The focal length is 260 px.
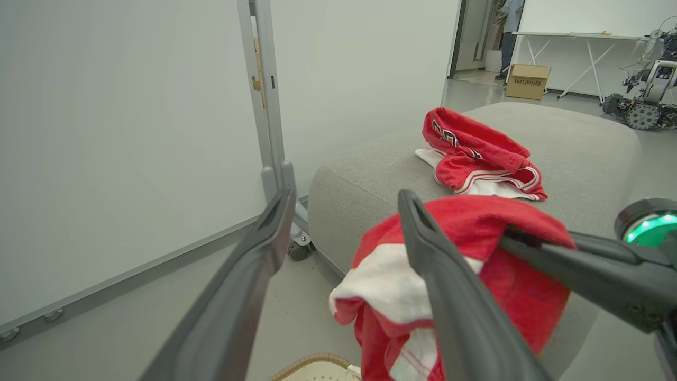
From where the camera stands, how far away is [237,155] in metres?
0.726

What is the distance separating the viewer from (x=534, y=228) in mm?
116

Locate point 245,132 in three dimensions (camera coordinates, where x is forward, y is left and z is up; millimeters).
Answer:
(717, 259, 139)

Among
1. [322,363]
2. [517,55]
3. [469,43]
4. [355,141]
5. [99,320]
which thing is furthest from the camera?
[469,43]

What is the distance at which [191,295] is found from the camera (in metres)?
0.664

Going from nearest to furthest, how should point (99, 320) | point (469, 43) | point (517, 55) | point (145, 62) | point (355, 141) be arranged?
point (145, 62) → point (99, 320) → point (355, 141) → point (517, 55) → point (469, 43)

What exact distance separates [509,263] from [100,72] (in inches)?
27.26

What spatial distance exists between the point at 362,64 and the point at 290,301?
2.556 feet

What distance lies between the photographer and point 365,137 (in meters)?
1.050

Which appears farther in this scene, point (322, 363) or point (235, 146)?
point (235, 146)

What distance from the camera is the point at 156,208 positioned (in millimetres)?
631

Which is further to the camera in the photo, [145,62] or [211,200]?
[211,200]

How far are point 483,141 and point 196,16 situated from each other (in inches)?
25.08

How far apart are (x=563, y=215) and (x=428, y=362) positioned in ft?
1.335

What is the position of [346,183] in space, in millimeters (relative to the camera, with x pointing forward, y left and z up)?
(539, -15, -2)

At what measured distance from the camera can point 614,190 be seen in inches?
18.80

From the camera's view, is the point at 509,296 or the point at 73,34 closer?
the point at 509,296

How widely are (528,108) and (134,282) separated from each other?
1.434 m

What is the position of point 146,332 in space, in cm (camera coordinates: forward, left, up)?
(57.3, 44.3, -34.5)

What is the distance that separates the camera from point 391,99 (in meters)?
1.071

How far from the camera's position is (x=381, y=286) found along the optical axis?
126 millimetres

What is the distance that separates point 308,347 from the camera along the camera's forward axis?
0.556 m

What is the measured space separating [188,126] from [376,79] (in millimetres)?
669
